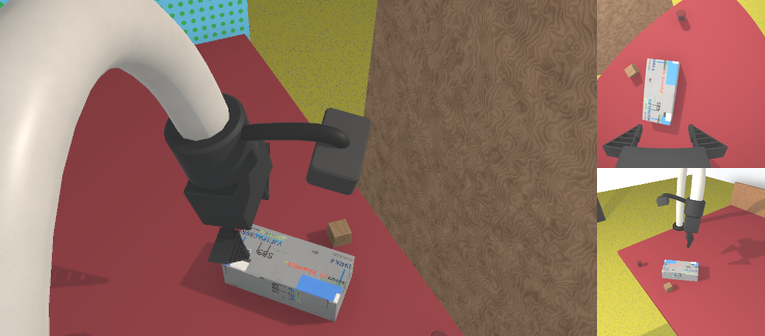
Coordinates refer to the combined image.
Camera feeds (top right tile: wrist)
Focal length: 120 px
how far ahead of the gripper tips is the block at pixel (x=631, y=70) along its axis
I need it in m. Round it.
It's 0.15 m.
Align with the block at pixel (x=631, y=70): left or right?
Confirmed: left.
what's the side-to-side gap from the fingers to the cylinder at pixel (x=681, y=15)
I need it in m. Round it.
Roughly 0.04 m right for the cylinder at pixel (x=681, y=15).
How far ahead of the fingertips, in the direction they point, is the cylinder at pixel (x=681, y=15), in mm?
Estimated 144 mm.
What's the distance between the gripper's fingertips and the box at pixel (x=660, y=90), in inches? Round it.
It measures 4 in.
